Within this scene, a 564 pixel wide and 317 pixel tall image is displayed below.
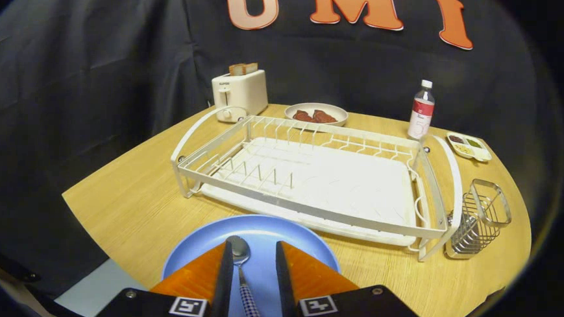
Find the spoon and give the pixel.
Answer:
[246, 290]

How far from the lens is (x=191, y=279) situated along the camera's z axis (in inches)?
3.30

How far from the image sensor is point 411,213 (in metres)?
0.277

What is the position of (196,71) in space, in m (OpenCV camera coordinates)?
(-0.398, -0.485, 0.883)

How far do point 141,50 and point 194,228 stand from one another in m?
0.871

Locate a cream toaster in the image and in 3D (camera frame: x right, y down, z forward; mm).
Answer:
[239, 93], at (-113, -207, 556)

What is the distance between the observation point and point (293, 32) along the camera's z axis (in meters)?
0.694

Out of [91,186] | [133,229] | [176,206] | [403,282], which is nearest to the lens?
[403,282]

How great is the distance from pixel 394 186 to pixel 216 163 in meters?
0.337

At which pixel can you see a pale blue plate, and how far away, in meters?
[194, 245], 0.205 meters

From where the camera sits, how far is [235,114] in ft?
1.949

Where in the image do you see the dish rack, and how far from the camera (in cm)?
[310,176], 37.9 cm

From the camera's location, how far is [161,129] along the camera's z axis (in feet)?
2.818

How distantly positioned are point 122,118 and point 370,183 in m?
0.906

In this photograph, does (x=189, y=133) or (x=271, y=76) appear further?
(x=271, y=76)

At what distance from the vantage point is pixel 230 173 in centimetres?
38.8

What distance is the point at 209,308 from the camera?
6.1cm

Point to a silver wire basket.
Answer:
(479,218)

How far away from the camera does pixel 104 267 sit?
0.640 metres

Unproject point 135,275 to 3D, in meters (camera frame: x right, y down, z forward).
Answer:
(-0.181, 0.176, 0.184)

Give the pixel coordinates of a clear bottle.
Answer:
(420, 109)

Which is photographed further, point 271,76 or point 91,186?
point 271,76

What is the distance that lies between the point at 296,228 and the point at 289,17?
837 millimetres
